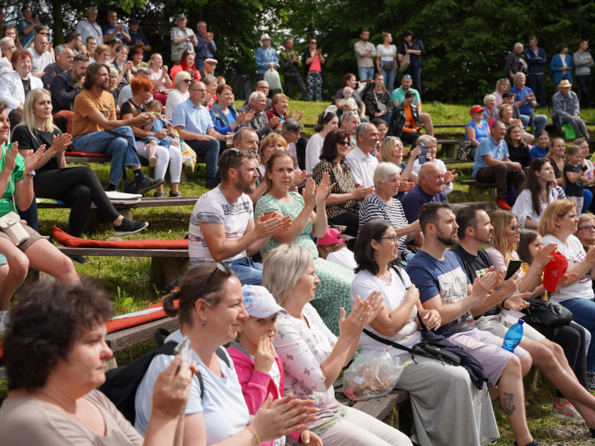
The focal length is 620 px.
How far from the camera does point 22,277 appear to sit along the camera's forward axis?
148 inches

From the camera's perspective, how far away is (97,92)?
664 centimetres

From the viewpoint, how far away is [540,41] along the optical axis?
18637mm

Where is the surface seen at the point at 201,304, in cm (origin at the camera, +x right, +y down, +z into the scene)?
(-35, 30, 229)

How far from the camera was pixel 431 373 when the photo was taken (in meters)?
3.64

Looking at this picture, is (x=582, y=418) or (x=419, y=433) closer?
(x=419, y=433)

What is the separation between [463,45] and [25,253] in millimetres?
17052

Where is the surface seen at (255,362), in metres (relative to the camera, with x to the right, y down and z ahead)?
(-0.17, 0.58, 2.60)

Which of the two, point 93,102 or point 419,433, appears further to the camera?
point 93,102

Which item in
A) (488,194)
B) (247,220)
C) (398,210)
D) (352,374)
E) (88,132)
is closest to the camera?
(352,374)

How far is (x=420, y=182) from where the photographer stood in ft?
19.5

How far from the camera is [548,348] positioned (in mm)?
4358

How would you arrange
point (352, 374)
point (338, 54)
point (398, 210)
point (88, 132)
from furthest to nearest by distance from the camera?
point (338, 54) > point (88, 132) > point (398, 210) > point (352, 374)

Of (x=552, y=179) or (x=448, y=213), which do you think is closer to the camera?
(x=448, y=213)

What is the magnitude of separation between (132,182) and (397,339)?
384cm

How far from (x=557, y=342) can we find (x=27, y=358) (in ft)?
13.7

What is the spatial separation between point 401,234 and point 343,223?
0.70 metres

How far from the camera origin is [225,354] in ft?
7.96

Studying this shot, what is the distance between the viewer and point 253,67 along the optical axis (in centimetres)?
1880

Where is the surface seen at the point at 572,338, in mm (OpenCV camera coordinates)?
(2067, 867, 4705)

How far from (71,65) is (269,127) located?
109 inches

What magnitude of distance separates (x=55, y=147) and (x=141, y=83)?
3.11 metres

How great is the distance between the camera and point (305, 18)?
2261cm
